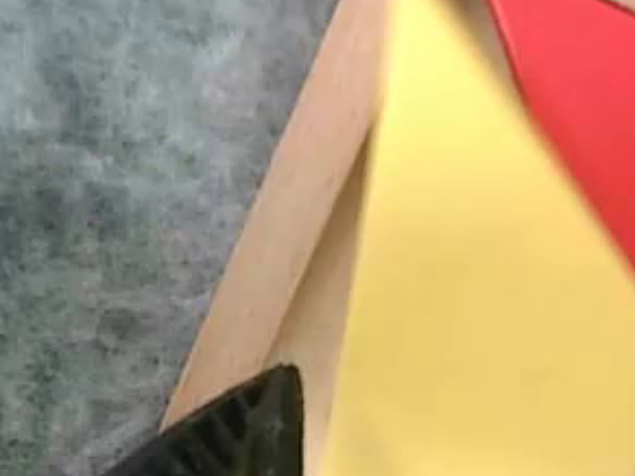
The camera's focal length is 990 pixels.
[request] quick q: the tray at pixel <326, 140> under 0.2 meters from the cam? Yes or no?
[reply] yes
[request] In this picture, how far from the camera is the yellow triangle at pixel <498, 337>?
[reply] about 13.2 centimeters
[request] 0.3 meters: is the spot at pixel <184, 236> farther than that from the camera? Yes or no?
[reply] no
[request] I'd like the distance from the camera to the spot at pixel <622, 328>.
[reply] about 12.9 centimeters
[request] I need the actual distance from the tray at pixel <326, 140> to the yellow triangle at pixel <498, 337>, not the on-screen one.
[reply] about 3.5 centimeters
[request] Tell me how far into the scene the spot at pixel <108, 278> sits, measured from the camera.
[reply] about 15.0 centimeters
